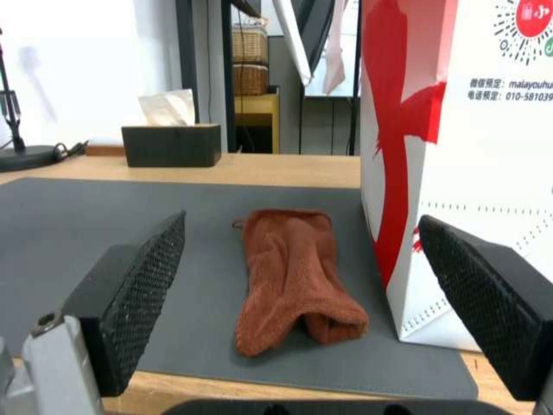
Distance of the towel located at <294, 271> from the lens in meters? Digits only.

0.254

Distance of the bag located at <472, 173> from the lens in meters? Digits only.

0.203

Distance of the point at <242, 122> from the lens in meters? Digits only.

2.307

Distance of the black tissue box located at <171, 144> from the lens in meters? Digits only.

0.726

